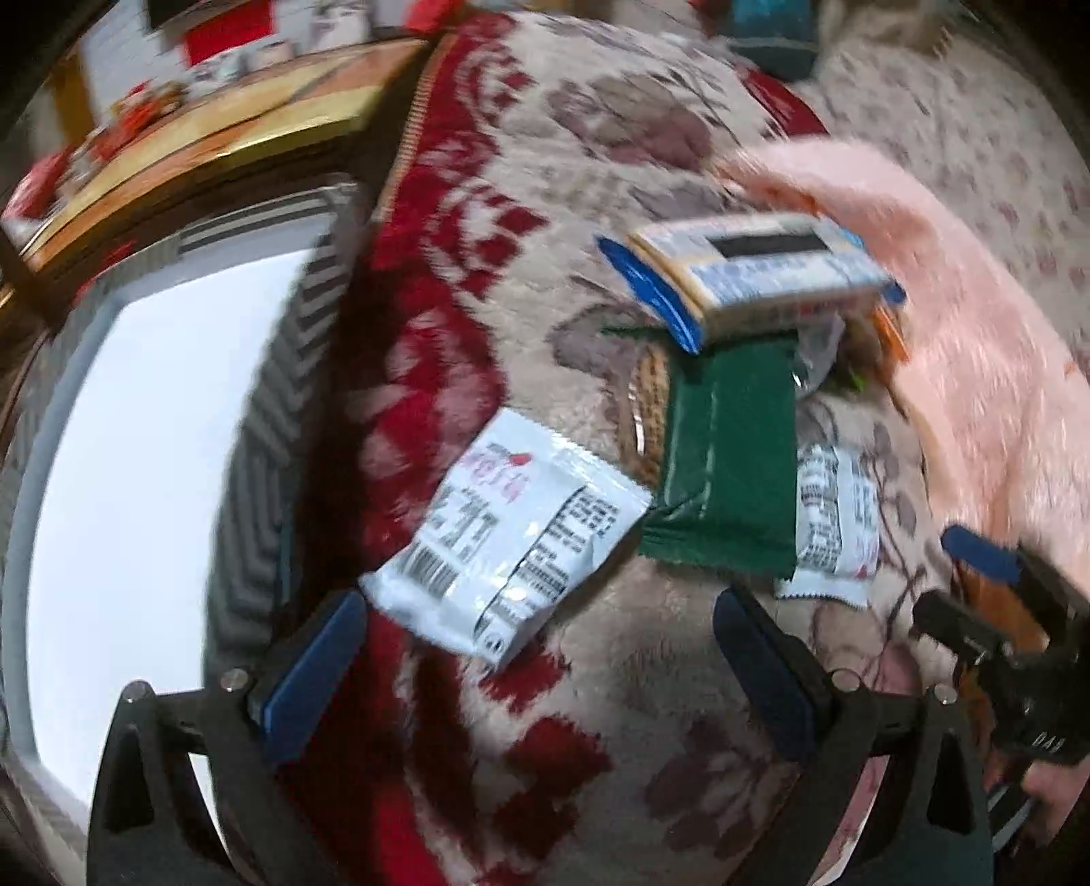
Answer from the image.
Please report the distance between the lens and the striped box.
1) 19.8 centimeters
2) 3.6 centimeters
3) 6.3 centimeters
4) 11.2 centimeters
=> 4)
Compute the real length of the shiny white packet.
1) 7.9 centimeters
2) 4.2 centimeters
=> 1)
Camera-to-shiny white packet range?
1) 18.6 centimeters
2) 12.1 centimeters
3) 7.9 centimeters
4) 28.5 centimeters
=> 2)
